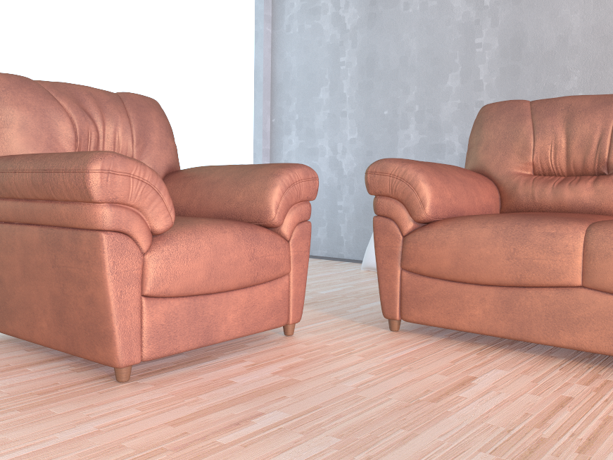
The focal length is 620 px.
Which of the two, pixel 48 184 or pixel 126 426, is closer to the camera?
pixel 126 426

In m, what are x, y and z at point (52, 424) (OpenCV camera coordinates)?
(-0.57, 0.43, 1.41)

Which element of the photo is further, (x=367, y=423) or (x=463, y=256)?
(x=463, y=256)

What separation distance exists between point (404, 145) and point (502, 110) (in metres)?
1.44

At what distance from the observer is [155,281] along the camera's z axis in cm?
173

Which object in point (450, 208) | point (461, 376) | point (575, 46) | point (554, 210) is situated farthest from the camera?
point (575, 46)

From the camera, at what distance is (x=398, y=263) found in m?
2.30

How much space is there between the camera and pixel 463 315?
2.14m

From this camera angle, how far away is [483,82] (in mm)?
3870

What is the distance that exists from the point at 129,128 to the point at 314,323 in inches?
41.1

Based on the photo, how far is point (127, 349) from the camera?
66.2 inches

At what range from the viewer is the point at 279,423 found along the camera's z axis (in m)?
1.43

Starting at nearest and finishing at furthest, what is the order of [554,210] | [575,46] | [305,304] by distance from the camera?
[554,210] → [305,304] → [575,46]

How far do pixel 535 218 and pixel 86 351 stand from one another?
1436 mm

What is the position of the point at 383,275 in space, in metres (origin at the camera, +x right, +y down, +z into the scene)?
(0.29, 0.17, 2.34)

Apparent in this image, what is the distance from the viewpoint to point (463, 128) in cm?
396

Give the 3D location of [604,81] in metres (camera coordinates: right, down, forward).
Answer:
(1.66, -0.83, 3.42)

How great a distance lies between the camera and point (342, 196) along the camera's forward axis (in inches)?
181

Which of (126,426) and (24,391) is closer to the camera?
(126,426)

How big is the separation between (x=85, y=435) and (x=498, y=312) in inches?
52.3

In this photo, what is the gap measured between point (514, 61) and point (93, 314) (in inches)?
119

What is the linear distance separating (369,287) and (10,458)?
7.77 feet

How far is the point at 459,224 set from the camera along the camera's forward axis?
2147 mm
